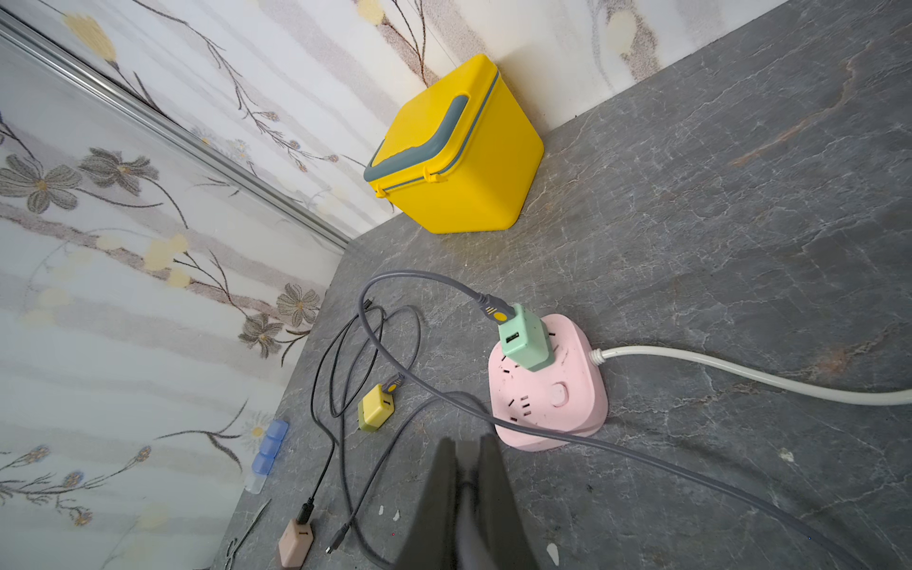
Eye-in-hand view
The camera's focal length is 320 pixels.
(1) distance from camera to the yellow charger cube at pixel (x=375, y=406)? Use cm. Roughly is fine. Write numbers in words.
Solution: forty-three centimetres
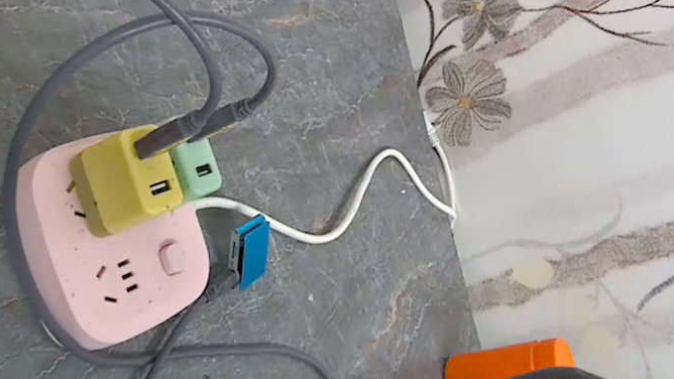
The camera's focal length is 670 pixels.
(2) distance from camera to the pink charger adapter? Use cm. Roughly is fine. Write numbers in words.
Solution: thirty-three centimetres
